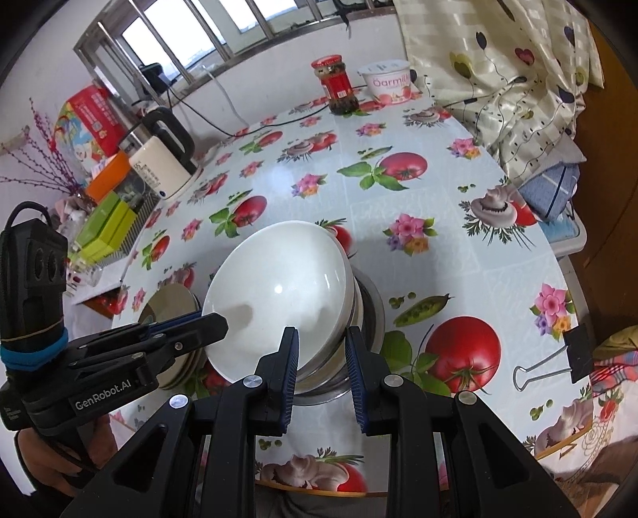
Operator: how about the surface at [288, 367], is it farther than 6 in from the camera
Answer yes or no.
Robot: no
Operator: How far is the surface at [237, 277] from where the picture was taken? Use inches.
Robot: about 7.0 in
Operator: Check: the surface at [419, 222] nearer than 5 in to camera? Answer yes or no.
Robot: no
Operator: What's the camera's distance to the surface at [378, 387]? Use inches.
Robot: about 3.0 in
Operator: For this image, determine the depth of the surface at [266, 420]. Use inches.
Robot: about 2.5 in
Operator: Give the depth of the surface at [353, 434] relative to the camera. Use inches.
Robot: about 6.7 in
Operator: In three-dimensional space, how far apart are the surface at [288, 367] and the surface at [419, 222]? Use inches.
Robot: about 8.7 in
